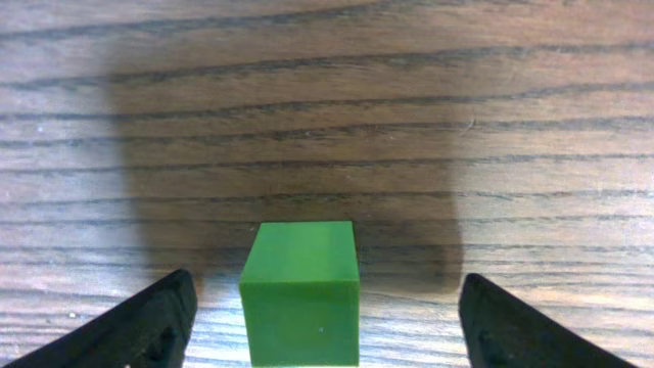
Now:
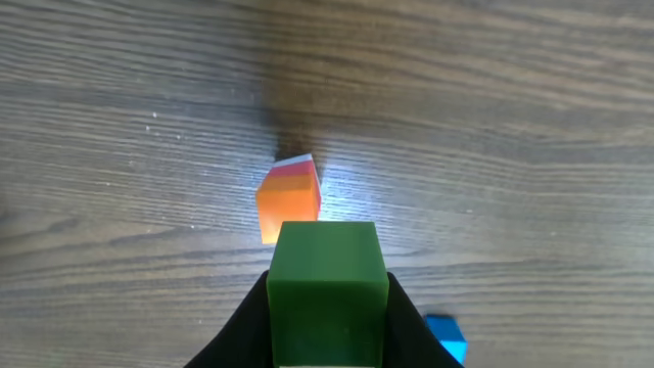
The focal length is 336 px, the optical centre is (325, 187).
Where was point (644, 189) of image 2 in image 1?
out of view
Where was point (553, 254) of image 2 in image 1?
out of view
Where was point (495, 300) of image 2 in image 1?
out of view
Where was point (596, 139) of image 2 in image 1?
out of view
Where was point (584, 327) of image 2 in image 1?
out of view
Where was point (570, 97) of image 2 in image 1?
out of view
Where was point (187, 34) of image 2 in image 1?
out of view
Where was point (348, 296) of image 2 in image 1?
on the gripper
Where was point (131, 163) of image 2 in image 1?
out of view
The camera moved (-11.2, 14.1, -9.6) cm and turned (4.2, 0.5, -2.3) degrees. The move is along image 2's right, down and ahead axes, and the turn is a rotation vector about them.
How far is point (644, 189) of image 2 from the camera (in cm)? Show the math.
Same point in image 1: out of view, so can't triangulate
Depth ≈ 23.5 cm
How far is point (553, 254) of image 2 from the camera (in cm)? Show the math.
Same point in image 1: out of view, so can't triangulate
Depth ≈ 24.6 cm
